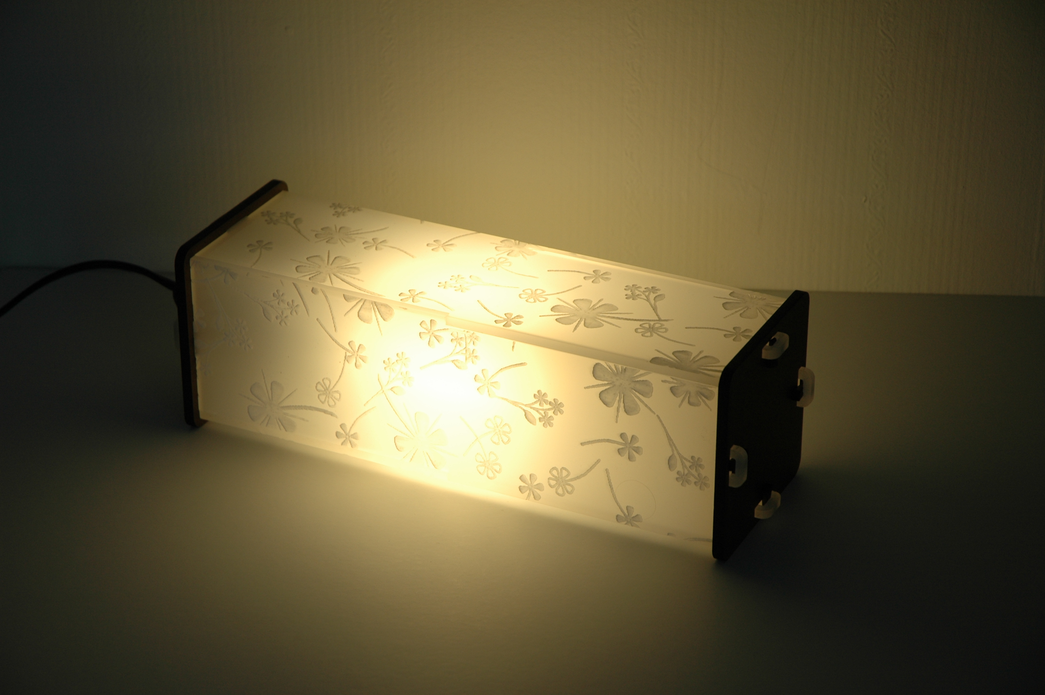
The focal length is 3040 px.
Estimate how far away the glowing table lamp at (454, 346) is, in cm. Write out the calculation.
Edge pixels: (174, 297), (803, 435)
Real span ≈ 33.1 cm
Apparent span = √((803 - 174)² + (435 - 297)²) = 644 px
Depth = focal length × real span / apparent span = 3040 × 33.1 / 644 = 156.2 cm
